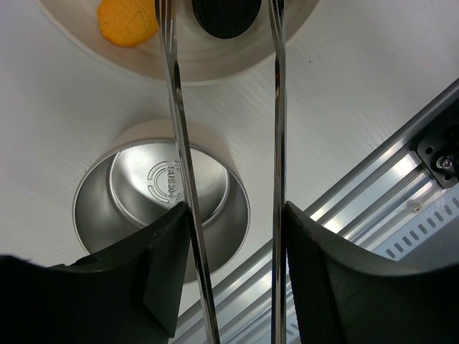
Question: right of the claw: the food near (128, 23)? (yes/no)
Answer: no

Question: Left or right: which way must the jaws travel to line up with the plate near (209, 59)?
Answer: left

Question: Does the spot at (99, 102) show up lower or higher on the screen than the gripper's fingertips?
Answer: higher

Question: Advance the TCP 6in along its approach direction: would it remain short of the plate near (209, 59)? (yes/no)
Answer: no

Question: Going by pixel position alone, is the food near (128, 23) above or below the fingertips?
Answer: above

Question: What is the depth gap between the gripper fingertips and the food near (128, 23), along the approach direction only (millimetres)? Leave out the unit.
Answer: 104

